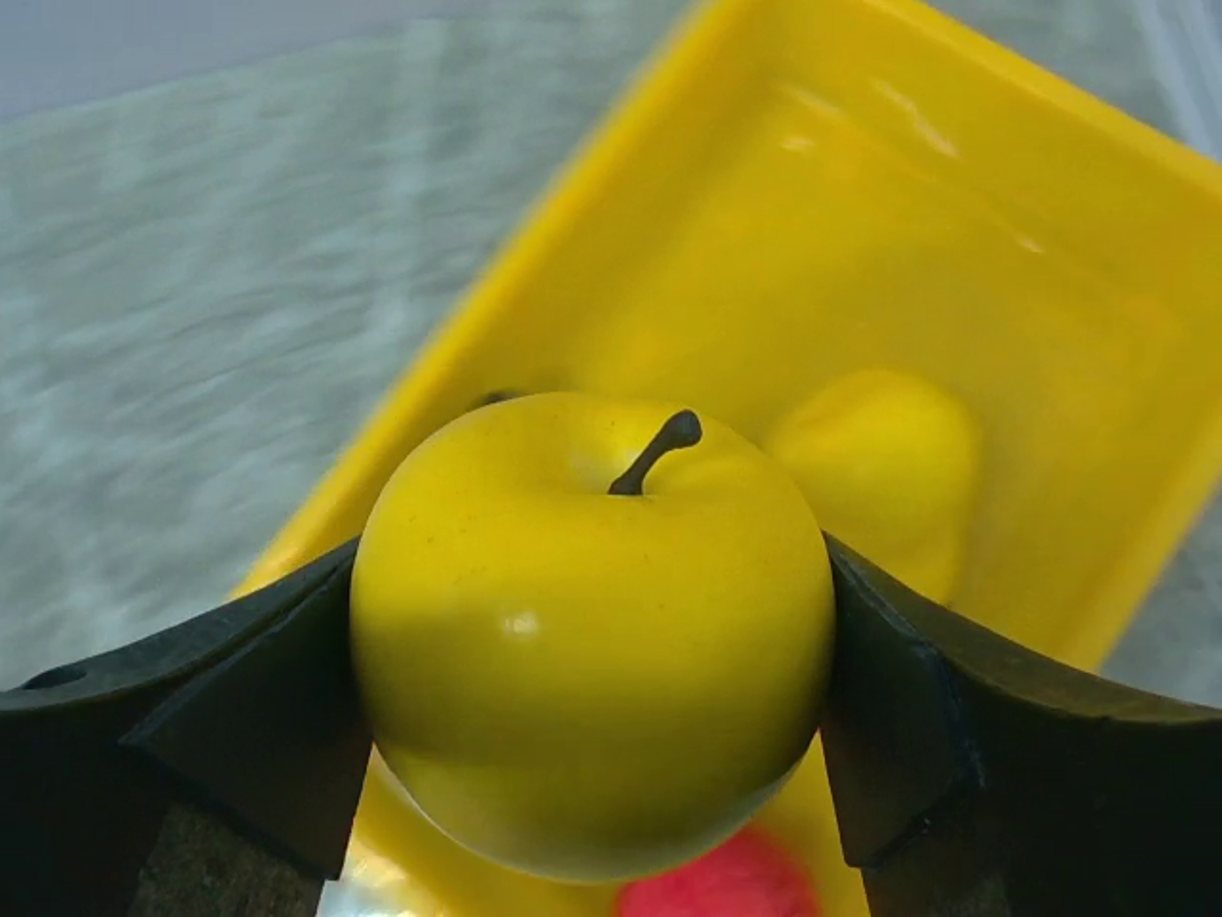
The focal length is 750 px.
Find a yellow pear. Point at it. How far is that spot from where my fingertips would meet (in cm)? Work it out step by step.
Where the fingertips would meet: pixel (599, 549), depth ~ 14.9 cm
Yellow pear: pixel (883, 469), depth ~ 27.5 cm
Ahead = object depth - fingertip depth = 27.5 - 14.9 = 12.6 cm
Right of the fingertips ~ 9.9 cm
Down from the fingertips ~ -1.4 cm
Distance = sqrt(ahead**2 + right**2 + down**2) = sqrt(12.6**2 + 9.9**2 + (-1.4)**2) = 16.1 cm
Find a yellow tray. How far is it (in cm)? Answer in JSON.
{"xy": [955, 249], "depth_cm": 32.6}
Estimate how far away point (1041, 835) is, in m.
0.063
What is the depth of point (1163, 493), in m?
0.250
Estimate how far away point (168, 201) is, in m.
0.365
